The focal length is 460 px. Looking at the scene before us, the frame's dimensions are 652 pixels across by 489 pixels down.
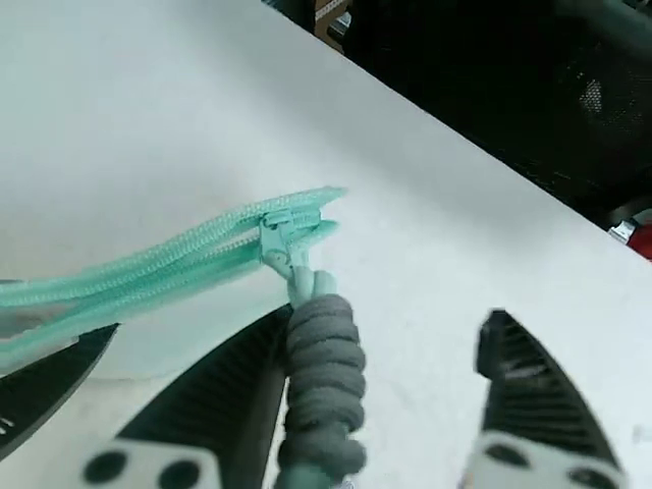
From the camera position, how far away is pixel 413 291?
43.2 cm

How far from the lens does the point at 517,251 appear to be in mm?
480

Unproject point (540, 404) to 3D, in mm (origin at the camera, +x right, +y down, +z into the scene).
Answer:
(40, 31, 89)

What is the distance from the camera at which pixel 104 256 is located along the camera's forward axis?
39.0cm

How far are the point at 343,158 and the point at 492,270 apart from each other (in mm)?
192

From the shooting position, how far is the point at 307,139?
49.1 centimetres

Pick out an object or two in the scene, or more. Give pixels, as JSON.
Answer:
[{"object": "zip slider", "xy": [276, 232]}]

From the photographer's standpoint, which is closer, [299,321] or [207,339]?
[299,321]

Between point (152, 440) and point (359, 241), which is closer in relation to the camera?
point (152, 440)

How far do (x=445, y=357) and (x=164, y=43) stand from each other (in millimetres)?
444

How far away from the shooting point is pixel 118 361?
13.44 inches

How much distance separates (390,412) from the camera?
0.380 metres

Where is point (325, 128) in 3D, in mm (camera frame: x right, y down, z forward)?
(-11, -127, 501)

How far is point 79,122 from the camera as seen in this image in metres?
0.444

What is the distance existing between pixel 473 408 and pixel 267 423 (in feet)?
1.105

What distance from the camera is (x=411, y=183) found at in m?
0.491

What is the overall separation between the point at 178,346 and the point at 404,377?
18.9cm

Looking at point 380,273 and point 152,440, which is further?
point 380,273
